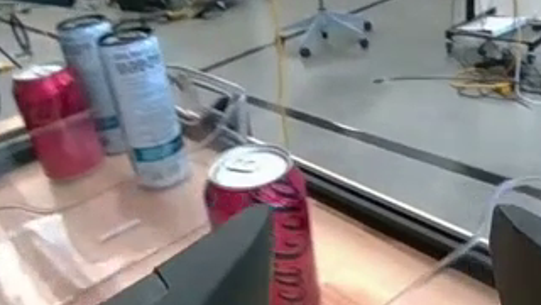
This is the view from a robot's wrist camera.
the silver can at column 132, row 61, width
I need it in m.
About 0.054 m across.

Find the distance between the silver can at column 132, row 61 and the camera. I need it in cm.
Depth: 50.6 cm.

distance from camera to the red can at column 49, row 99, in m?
Roughly 0.563 m from the viewpoint.

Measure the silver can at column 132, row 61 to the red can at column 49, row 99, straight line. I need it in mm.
approx 124 mm

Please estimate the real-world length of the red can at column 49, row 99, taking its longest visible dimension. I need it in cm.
close to 12.3 cm

